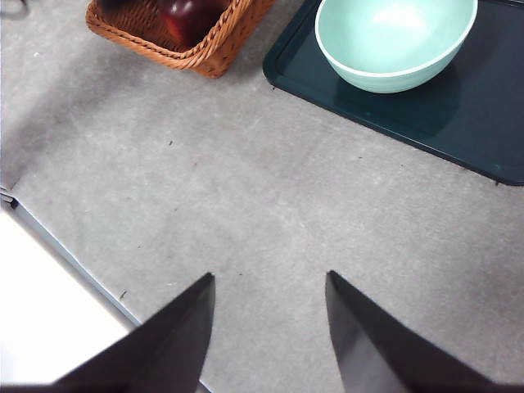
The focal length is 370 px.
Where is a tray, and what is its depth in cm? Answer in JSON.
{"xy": [463, 116], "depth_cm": 30.0}
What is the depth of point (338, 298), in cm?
10.1
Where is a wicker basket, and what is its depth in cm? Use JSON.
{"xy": [139, 29], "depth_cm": 44.2}
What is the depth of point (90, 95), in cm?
45.3
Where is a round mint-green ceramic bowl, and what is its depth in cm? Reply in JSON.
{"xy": [386, 45], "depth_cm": 34.0}
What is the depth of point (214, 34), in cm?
33.7
